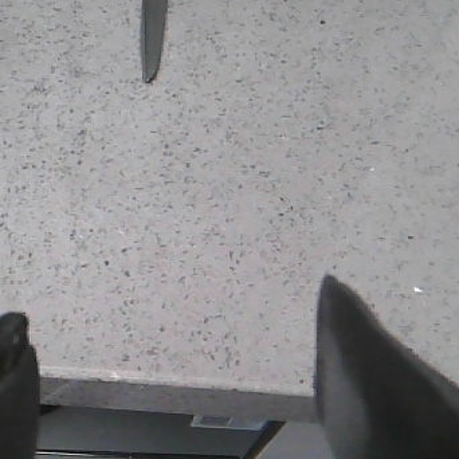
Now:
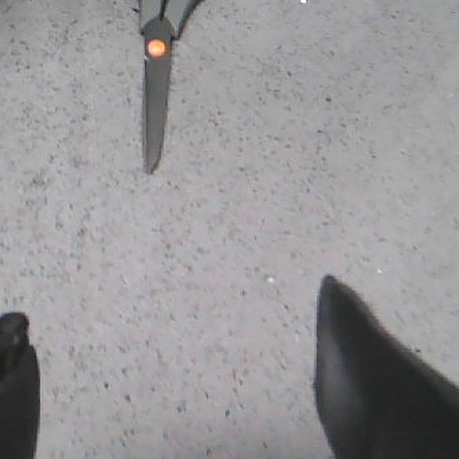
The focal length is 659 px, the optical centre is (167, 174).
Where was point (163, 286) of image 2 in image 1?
[161, 180]
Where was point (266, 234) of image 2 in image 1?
[262, 136]
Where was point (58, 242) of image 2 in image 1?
[59, 140]
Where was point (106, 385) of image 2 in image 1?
[106, 265]
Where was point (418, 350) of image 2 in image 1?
[412, 239]
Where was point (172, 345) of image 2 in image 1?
[171, 231]
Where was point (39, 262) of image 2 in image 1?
[40, 158]
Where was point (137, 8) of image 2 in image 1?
out of view
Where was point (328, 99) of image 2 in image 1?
[322, 22]
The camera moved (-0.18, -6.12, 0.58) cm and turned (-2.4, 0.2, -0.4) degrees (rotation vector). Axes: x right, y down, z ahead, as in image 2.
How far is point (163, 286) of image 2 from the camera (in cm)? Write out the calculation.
Match in image 1: (161, 180)
Lens distortion: small
With the camera's turn undone = (161, 180) rotated by (2.4, -0.2, 0.4) degrees = (159, 152)
Parallax in y = 152 - 286 = -134 px
Pixels from centre = 152 - 174 = -22 px
Depth = (focal length * move down - pixels from centre * move ahead) / parallax = (659 * (-6.12) - (-22) * 0.58) / (-134) = (-4033.08 - (-12.76)) / (-134) = -4020.32 / (-134) = 30.0 cm
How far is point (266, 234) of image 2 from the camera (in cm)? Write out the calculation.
Match in image 1: (262, 136)
Lens distortion: small
With the camera's turn undone = (262, 136) rotated by (2.4, -0.2, 0.4) degrees = (260, 109)
Parallax in y = 109 - 234 = -125 px
Pixels from centre = 109 - 174 = -65 px
Depth = (focal length * move down - pixels from centre * move ahead) / parallax = (659 * (-6.12) - (-65) * 0.58) / (-125) = (-4033.08 - (-37.7)) / (-125) = -3995.38 / (-125) = 32.0 cm
